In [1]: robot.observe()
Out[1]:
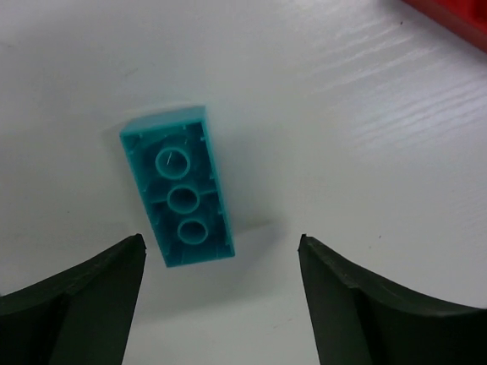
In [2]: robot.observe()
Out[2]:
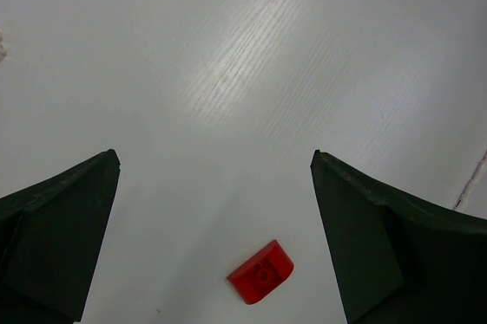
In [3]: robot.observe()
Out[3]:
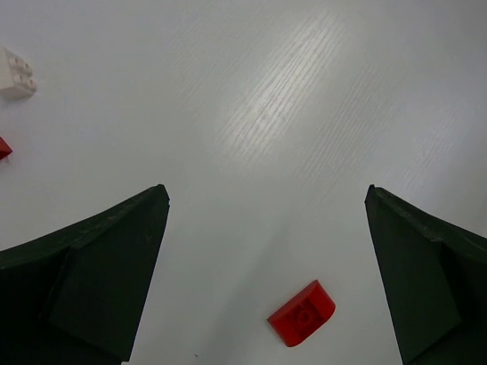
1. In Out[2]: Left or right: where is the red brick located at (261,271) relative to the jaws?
Right
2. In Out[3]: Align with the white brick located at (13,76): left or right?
Left
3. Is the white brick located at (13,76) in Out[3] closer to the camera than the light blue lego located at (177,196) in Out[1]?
No
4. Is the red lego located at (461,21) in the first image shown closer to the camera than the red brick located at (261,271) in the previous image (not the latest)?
Yes
